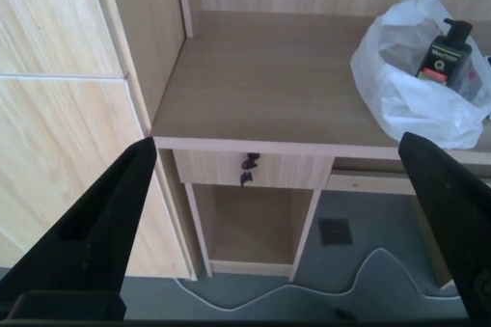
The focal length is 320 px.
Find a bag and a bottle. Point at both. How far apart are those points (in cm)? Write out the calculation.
Bag: pixel (415, 105), depth ≈ 43.4 cm
Bottle: pixel (445, 63), depth ≈ 52.6 cm
Offset across the image ≈ 13.4 cm
Depth offset = 52.6 − 43.4 = 9.2 cm
Total distance = √(offset across the image² + depth offset²) = √(13.4² + 9.2²) = 16.3 cm
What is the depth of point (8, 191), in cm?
61.7
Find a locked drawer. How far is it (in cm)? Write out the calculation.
Position in the image: (206, 167)
Edges: (178, 166), (329, 173)
Apparent size = √((329 − 178)² + (173 − 166)²) = 151 px
Physical size ≈ 27.1 cm
Distance = focal length × physical size / apparent size = 320 × 27.1 / 151 = 57.4 cm
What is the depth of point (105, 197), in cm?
9.5
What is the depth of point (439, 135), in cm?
45.1
